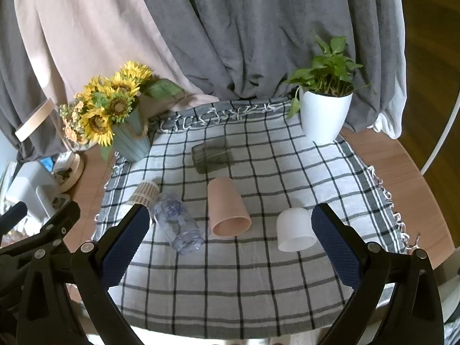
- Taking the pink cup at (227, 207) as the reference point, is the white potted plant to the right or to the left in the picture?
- Right.
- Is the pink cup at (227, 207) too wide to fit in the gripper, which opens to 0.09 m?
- No.
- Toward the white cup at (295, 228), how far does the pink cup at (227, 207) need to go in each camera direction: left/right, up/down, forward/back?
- Right 0.11 m; down 0.03 m; back 0.04 m.
